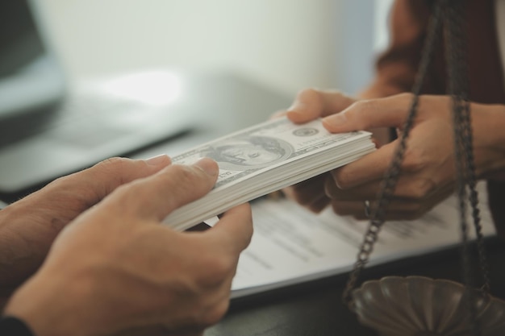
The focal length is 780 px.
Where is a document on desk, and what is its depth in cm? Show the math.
Position in the image: (335, 241)
Opposite edges: (241, 255), (490, 219)
Size in pixels = √((490 - 241)² + (255 - 219)²) = 252 px
Real size ≈ 18.8 cm
Distance = focal length · real size / size in pixels = 780 · 18.8 / 252 = 58.2 cm
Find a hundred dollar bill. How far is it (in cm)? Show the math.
Position in the image: (264, 148)
Opposite edges: (173, 161), (365, 132)
Size in pixels = √((365 - 173)² + (161 - 132)²) = 194 px
Real size ≈ 13.1 cm
Distance = focal length · real size / size in pixels = 780 · 13.1 / 194 = 52.7 cm
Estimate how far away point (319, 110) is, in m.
0.565
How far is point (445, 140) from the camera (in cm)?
51.7
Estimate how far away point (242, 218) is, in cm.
44.3
